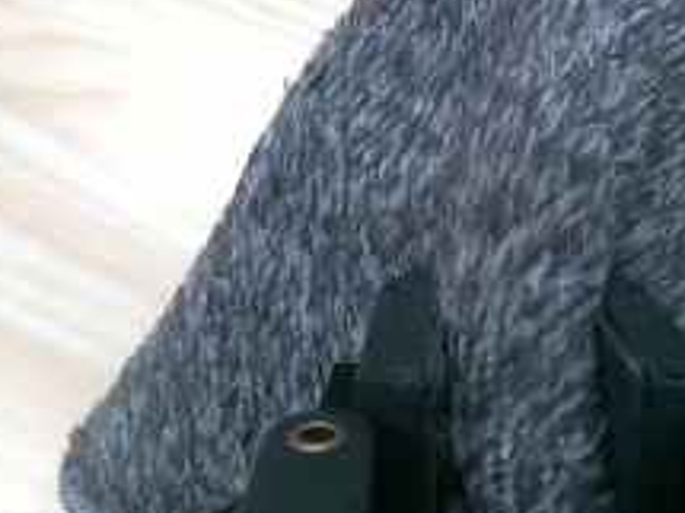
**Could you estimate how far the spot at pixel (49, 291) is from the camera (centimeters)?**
~18.1 cm.

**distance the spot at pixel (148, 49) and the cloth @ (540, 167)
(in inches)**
~6.0 in.

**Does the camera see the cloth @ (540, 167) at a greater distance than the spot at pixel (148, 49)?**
No.

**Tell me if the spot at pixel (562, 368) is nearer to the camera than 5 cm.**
No.

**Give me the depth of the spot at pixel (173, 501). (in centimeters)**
~10.8 cm.

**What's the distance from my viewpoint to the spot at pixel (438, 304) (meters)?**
~0.093 m.

